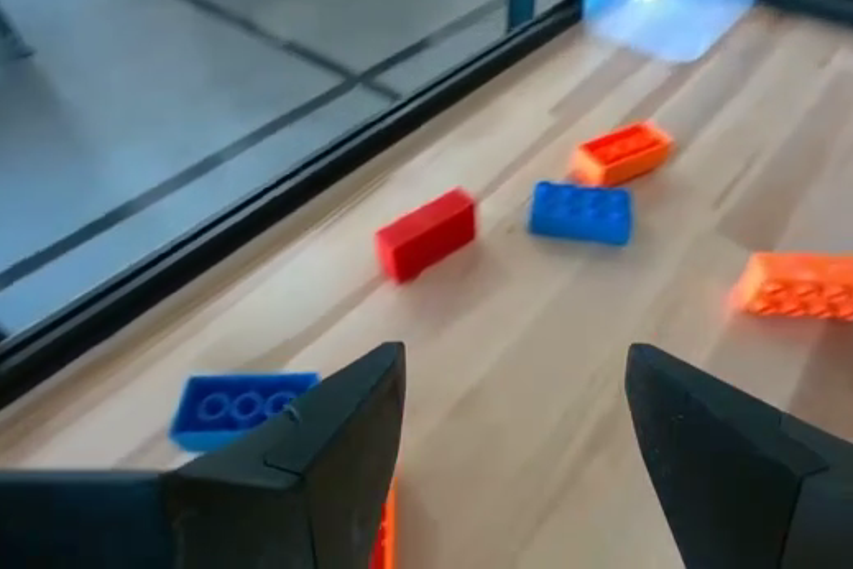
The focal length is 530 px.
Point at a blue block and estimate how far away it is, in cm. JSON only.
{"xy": [577, 212], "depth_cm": 34.0}
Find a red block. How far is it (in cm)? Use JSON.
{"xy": [434, 231], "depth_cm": 32.1}
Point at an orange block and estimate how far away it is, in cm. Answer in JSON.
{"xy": [625, 155], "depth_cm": 37.7}
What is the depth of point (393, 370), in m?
0.092
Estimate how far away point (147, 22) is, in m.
2.428
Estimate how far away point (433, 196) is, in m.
0.378
